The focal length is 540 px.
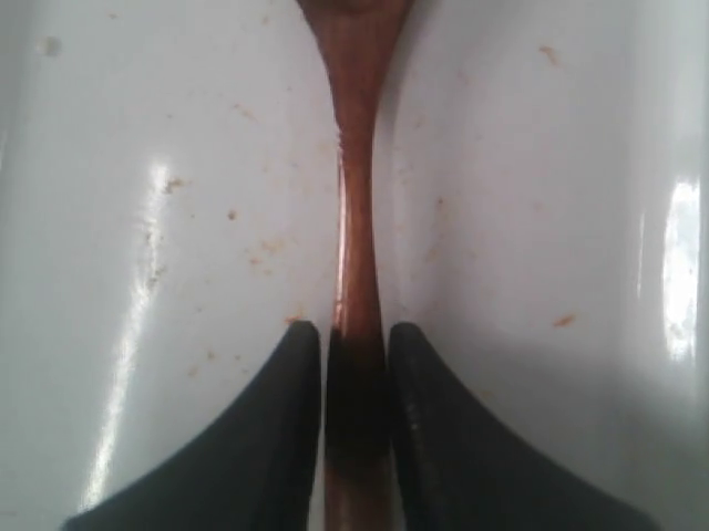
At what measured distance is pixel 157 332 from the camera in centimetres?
12.8

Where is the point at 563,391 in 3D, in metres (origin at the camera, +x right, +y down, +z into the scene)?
(0.049, 0.035, 0.128)

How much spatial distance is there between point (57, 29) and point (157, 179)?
4.8 centimetres

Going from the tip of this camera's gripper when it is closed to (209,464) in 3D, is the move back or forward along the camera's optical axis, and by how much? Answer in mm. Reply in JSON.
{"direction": "back", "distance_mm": 50}

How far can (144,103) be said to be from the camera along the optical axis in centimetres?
13.6

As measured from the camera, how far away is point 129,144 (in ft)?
0.440

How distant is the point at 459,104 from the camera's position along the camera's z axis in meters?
0.138

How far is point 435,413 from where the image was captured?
8.2cm

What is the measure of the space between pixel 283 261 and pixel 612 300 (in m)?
0.079

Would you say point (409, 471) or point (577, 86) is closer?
point (409, 471)

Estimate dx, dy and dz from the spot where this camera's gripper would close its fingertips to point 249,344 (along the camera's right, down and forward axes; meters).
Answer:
(-0.023, -0.008, 0.007)

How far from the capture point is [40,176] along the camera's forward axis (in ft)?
0.437

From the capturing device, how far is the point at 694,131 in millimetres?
135

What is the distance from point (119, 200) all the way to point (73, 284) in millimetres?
22

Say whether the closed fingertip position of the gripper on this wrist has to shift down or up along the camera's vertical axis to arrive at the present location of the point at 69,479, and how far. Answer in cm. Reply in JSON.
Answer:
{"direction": "down", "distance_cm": 2.1}

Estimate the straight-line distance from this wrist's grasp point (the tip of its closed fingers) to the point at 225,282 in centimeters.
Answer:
3.8

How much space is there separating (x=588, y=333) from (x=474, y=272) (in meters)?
0.030

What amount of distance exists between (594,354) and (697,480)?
3.6 centimetres

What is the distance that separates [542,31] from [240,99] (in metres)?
0.079

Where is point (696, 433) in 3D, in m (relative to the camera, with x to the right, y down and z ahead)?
(0.079, 0.044, 0.127)

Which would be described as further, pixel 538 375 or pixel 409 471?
pixel 538 375

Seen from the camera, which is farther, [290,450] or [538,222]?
[538,222]

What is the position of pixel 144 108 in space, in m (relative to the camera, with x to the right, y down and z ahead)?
(-0.051, -0.033, 0.136)

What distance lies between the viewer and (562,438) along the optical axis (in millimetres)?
126

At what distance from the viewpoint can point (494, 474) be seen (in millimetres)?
66
